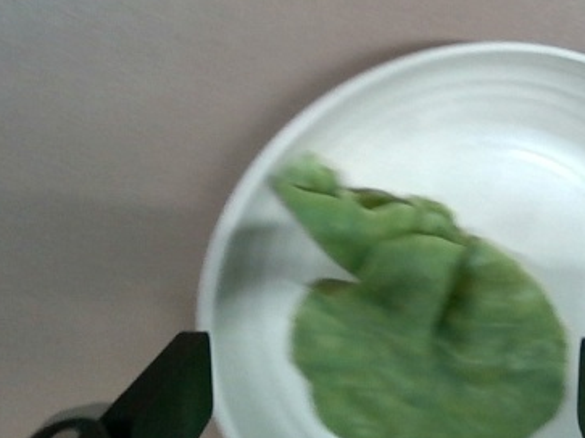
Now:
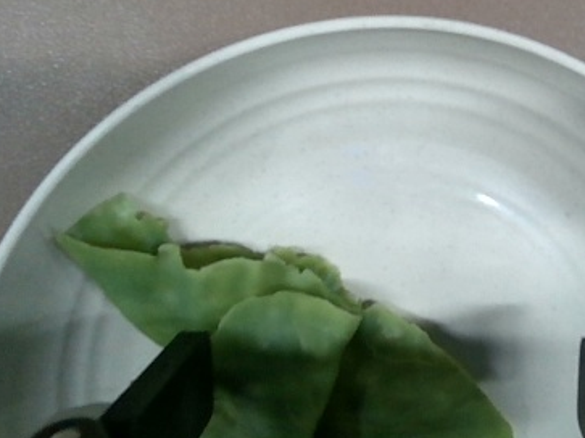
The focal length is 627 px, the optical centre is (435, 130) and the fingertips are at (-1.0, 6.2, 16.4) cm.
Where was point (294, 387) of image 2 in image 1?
[420, 296]
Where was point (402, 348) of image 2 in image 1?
[494, 270]
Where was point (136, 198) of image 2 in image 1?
[320, 156]
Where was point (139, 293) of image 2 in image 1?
[324, 222]
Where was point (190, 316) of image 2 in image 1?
[356, 239]
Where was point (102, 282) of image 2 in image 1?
[300, 213]
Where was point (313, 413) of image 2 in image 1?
[430, 312]
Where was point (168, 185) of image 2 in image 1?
[340, 147]
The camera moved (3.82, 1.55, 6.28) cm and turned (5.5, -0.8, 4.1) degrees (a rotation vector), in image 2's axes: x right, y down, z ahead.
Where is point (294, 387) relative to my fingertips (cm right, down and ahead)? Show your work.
In image 1: (420, 296)
Lens distortion: small
Corrected for the turn = (420, 296) rotated by (-5.5, 0.8, -4.1) degrees = (443, 363)
Shift in x = 443 − 294 = 149 px
Pixels from centre = 443 − 435 = 8 px
Depth = (focal length × move right − pixels from centre × move ahead) / shift = (627 × 3.82 − 8 × 6.28) / 149 = (2395.14 − 50.24) / 149 = 2344.9 / 149 = 15.7 cm
Right of the camera = (x − centre x) × depth / focal length = (294 − 435) × 15.7 / 627 = -3.5 cm
Down from the camera = (y − centre y) × depth / focal length = (387 − 130) × 15.7 / 627 = 6.4 cm
Offset = (right, down, depth) − fingertips = (-3.5, 6.4, 15.7) − (-1.0, 6.2, 16.4) = (-2.5, 0.2, -0.7) cm
Between the fingers? maybe
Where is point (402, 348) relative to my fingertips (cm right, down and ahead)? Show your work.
In image 1: (494, 270)
Lens distortion: small
Corrected for the turn = (494, 270) rotated by (-5.5, 0.8, -4.1) degrees = (517, 330)
Shift in x = 517 − 402 = 115 px
Pixels from centre = 517 − 435 = 82 px
Depth = (focal length × move right − pixels from centre × move ahead) / shift = (627 × 3.82 − 82 × 6.28) / 115 = (2395.14 − 514.96) / 115 = 1880.18 / 115 = 16.3 cm
Right of the camera = (x − centre x) × depth / focal length = (402 − 435) × 16.3 / 627 = -0.9 cm
Down from the camera = (y − centre y) × depth / focal length = (348 − 130) × 16.3 / 627 = 5.7 cm
Offset = (right, down, depth) − fingertips = (-0.9, 5.7, 16.3) − (-1.0, 6.2, 16.4) = (0.1, -0.5, -0.1) cm
Between the fingers? yes
